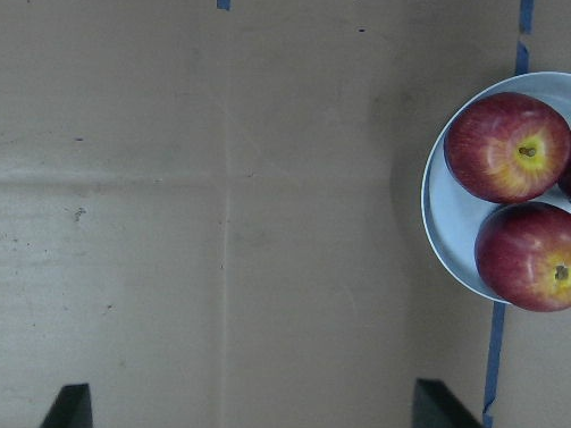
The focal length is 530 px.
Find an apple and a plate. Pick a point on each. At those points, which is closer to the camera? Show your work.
Apple: at (509, 141), depth ≈ 35.3 cm
Plate: at (453, 215), depth ≈ 42.1 cm
Comparison: 35.3 < 42.1
Closer to the camera: apple
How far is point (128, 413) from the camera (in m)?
0.46
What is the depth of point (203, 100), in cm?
41.9
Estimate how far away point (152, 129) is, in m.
0.42
